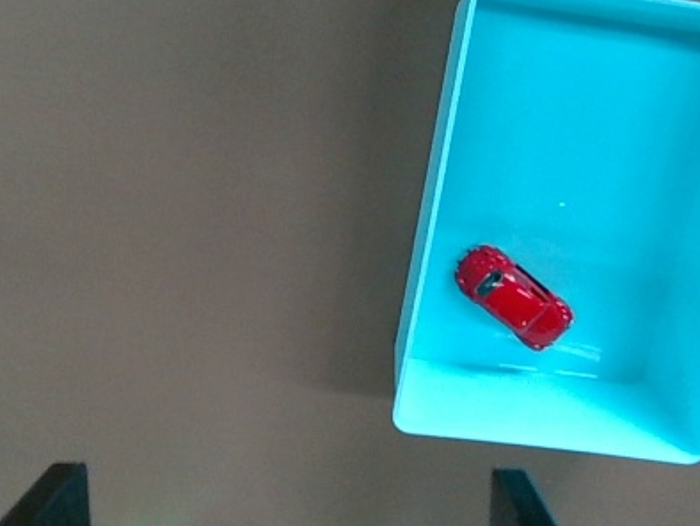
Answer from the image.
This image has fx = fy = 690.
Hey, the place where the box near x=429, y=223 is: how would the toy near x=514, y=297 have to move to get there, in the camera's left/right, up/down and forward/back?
left by 6.1 centimetres / up by 4.8 centimetres / back by 4.4 centimetres
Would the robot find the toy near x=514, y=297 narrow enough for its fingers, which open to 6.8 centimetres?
yes
